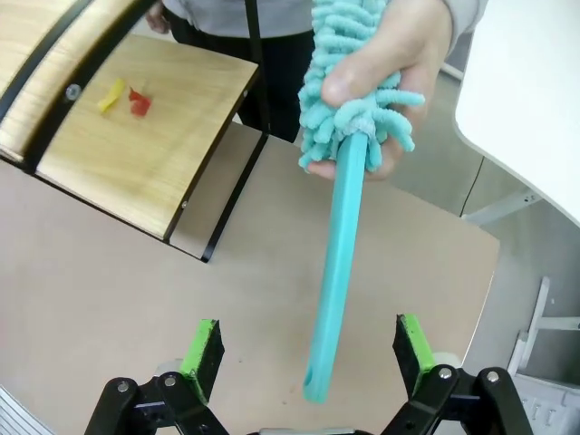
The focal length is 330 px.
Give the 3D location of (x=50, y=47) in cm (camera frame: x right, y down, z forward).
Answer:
(-11.2, -8.3, 10.7)

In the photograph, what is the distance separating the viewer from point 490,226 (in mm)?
1348

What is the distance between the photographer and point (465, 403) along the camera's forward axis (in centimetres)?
8.4

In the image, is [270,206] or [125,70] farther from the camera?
[270,206]

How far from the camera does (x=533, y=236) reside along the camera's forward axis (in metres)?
1.34

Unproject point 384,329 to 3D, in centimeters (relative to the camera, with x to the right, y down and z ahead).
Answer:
(13.0, 14.0, 41.5)

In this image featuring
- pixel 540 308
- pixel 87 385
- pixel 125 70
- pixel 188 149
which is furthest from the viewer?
pixel 540 308

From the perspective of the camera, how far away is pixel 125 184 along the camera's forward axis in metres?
0.28

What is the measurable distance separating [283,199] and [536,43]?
2.519ft

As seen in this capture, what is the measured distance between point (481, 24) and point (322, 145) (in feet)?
2.27

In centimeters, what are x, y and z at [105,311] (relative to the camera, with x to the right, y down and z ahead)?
(-26.5, 12.4, 41.3)

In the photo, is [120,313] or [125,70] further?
[120,313]

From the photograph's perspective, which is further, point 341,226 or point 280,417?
point 280,417

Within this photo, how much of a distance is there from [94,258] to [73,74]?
39.4 centimetres

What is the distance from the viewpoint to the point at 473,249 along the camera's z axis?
1.439 feet

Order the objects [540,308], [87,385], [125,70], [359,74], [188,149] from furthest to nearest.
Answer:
[540,308] > [87,385] > [125,70] > [188,149] > [359,74]

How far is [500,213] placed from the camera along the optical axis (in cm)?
74.3

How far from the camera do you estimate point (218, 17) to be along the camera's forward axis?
0.47 m

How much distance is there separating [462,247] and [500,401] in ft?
1.37

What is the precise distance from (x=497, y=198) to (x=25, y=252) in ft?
5.62

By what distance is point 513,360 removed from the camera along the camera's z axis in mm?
1221

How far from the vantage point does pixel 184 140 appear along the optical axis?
293mm

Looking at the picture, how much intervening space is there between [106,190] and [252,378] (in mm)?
293
